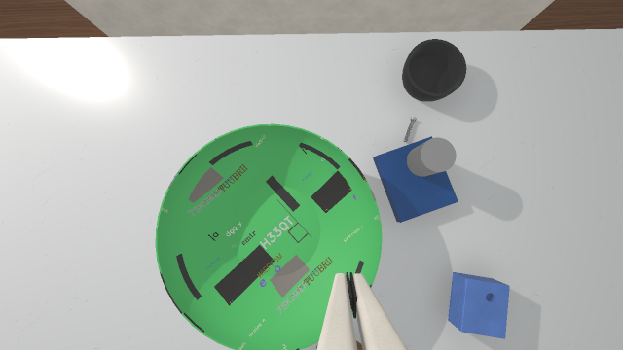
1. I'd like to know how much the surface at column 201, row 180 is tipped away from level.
Around 44 deg
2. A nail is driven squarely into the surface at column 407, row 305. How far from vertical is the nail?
Around 0 deg
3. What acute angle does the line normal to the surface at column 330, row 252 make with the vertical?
Around 31 deg
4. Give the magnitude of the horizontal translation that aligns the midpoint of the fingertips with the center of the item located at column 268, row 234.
Around 2.6 inches
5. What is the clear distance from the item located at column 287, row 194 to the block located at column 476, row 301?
Around 4.6 inches
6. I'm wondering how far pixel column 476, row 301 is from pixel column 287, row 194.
Around 10.2 inches
